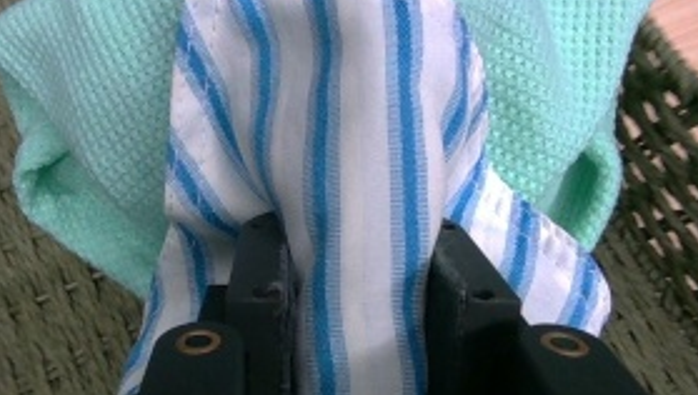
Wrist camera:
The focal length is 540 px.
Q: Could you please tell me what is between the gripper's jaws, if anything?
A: The gripper is holding a piece of striped blue-and-white fabric.
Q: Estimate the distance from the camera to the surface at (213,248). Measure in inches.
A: 4.1 inches
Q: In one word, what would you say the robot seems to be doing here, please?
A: Grasping
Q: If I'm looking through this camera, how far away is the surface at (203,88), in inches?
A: 3.7 inches
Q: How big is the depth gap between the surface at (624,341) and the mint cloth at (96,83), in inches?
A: 4.4 inches
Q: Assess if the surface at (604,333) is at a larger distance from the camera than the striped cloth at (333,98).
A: Yes
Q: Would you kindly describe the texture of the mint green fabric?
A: It has a bumpy, waffle-like texture.
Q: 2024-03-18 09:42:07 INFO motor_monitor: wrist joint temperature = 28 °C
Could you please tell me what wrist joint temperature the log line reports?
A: The log line reports a wrist joint temperature of 28 °C.
